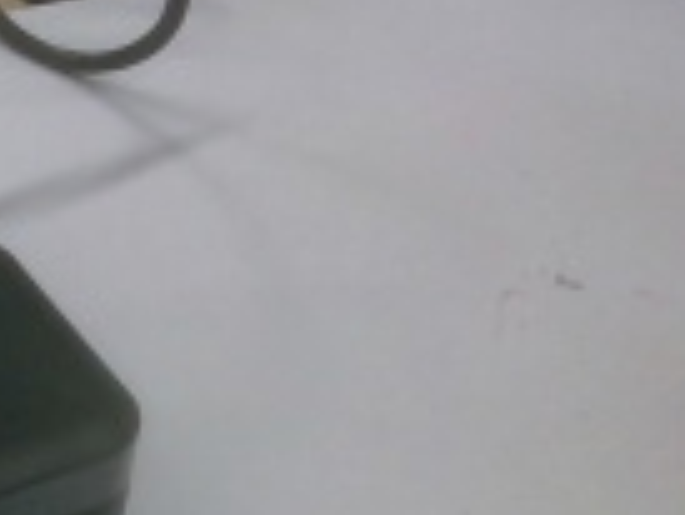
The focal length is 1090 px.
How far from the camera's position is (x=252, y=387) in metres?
0.266

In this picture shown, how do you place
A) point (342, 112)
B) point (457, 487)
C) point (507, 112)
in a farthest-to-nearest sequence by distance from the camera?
point (507, 112) → point (342, 112) → point (457, 487)

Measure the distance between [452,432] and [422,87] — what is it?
0.192 metres

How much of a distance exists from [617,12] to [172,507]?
39.7 cm

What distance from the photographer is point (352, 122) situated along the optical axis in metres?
0.392

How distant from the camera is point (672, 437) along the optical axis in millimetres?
293

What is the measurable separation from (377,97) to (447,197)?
0.215ft

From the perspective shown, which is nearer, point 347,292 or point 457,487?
point 457,487

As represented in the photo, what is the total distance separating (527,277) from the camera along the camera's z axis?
33.8cm

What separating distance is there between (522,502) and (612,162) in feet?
0.615

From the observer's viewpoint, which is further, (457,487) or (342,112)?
(342,112)

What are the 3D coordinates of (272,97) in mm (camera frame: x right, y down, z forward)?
(-26, -58, 394)

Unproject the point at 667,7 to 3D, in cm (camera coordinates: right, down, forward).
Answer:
(15.4, -12.2, 56.7)

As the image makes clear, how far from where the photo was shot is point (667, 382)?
0.312 meters

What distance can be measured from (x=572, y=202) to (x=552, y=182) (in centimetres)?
1.3

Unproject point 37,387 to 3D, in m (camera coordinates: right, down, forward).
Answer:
(-0.048, 0.020, 0.165)

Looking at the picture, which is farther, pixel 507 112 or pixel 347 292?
pixel 507 112

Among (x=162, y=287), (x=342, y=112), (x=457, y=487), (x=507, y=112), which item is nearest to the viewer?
(x=457, y=487)

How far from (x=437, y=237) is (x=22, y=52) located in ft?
0.519

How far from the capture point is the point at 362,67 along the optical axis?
43.3 cm

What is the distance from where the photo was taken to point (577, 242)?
36.2 centimetres

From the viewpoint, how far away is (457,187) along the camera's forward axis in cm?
37.2

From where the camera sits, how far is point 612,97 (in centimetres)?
46.2
